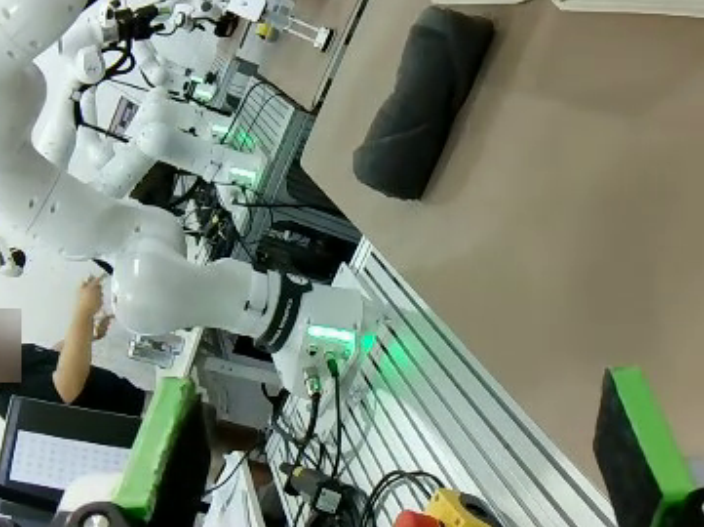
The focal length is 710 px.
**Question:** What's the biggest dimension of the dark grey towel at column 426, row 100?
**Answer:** 20.9 centimeters

